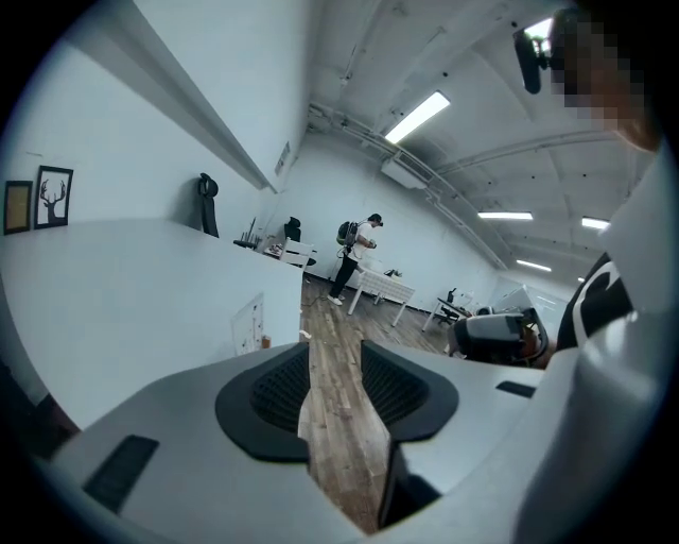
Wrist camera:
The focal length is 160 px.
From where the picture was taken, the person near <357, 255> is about 2.42 m away.
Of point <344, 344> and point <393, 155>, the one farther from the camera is point <393, 155>.
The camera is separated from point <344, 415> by 0.81 m.
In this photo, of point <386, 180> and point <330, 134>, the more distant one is point <386, 180>.
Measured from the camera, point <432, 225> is 3.55 m away.
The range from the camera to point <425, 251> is 3.66 m.
